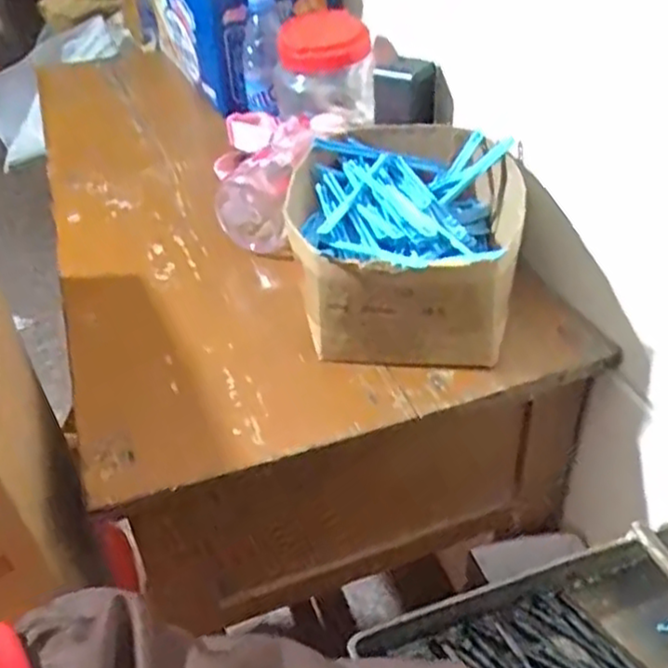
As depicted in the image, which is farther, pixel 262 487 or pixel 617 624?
pixel 262 487

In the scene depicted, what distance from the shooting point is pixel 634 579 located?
36.1 cm

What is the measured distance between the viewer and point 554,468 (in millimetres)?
677

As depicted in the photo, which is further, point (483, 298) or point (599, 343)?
point (599, 343)

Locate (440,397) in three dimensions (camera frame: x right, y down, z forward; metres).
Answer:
(0.081, 0.049, 0.544)

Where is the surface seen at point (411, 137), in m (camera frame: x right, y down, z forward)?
(0.076, -0.192, 0.697)

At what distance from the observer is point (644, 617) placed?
342 millimetres

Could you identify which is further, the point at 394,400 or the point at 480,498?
the point at 480,498

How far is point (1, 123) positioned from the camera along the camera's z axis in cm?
153.3

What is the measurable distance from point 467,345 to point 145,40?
128.8cm

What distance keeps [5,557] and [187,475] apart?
12.8cm

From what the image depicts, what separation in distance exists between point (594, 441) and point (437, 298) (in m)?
0.259

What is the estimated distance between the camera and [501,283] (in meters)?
0.526

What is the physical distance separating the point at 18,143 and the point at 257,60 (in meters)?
0.976

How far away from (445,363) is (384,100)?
1.022 ft

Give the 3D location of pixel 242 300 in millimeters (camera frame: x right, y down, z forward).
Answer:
(-84, -31, 656)

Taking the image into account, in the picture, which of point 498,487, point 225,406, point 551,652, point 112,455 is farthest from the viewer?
point 498,487

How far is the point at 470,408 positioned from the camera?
1.804ft

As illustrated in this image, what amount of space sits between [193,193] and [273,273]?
22.7 centimetres

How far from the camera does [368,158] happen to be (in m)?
0.700

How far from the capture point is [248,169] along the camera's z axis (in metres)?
0.711

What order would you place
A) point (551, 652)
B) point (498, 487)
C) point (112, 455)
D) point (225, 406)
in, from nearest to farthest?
point (551, 652)
point (112, 455)
point (225, 406)
point (498, 487)

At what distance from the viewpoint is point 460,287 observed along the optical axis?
20.22 inches
